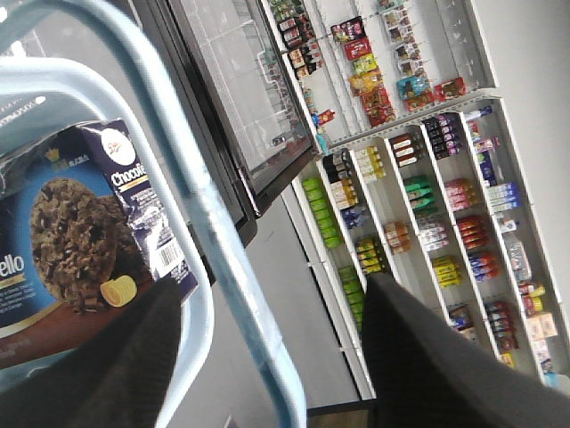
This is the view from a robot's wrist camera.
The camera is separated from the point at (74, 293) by 26 cm.
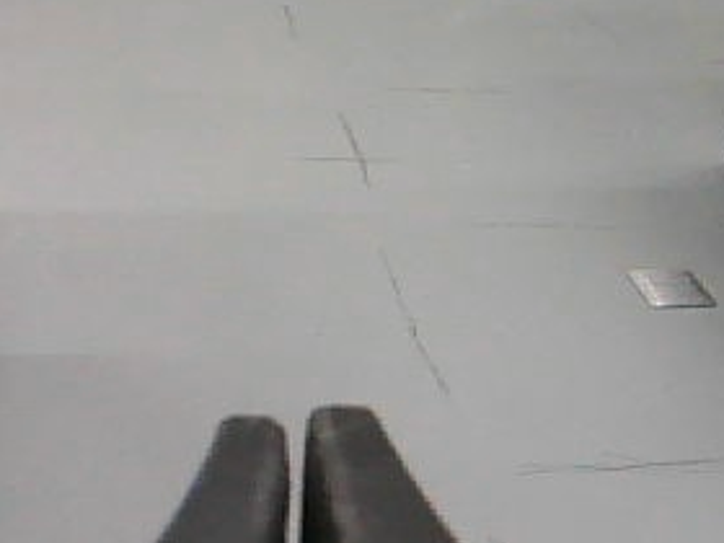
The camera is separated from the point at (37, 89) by 273 cm.
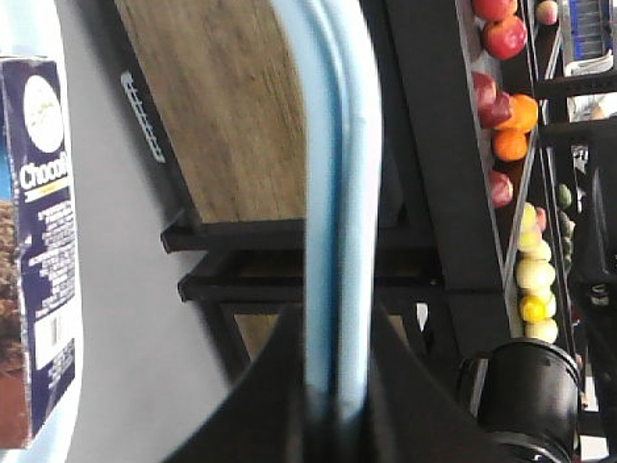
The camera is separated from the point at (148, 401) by 139 cm.
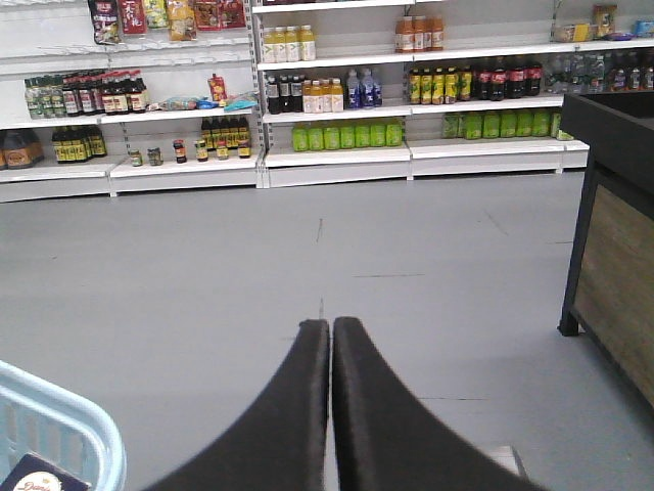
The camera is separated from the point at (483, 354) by 158 cm.
